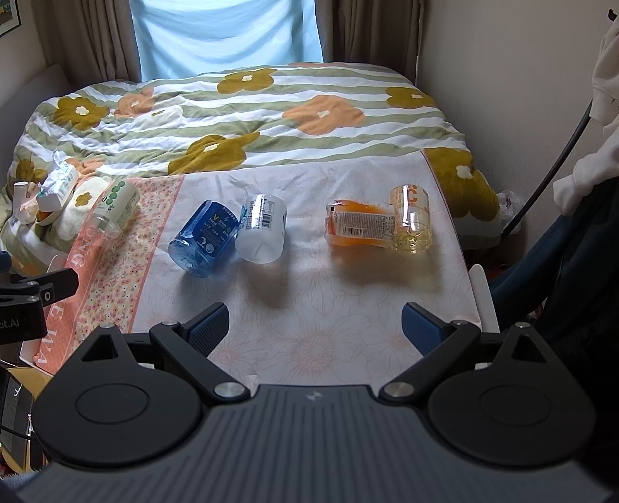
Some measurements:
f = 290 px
To fit around the white cup near [259, 243], the fingers should spread 0.056 meters.
The longest measurement of the white cup near [259, 243] is around 0.088 meters.
Of the two, the cloth near [377, 32] and the white cup near [259, 243], the one nearest the camera is the white cup.
